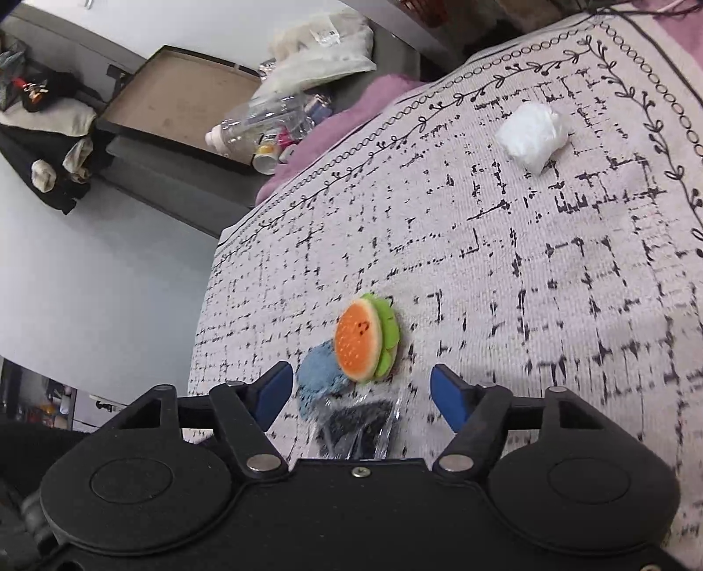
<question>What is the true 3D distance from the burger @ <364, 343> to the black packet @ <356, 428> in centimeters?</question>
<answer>5.5</answer>
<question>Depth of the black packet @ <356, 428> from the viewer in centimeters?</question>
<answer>19.7</answer>
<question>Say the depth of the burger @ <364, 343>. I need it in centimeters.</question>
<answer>21.0</answer>
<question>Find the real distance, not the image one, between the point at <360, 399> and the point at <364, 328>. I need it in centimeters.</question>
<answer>5.4</answer>
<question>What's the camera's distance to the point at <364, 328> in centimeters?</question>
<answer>21.2</answer>
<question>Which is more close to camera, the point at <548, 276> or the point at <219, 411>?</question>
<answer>point at <219, 411></answer>
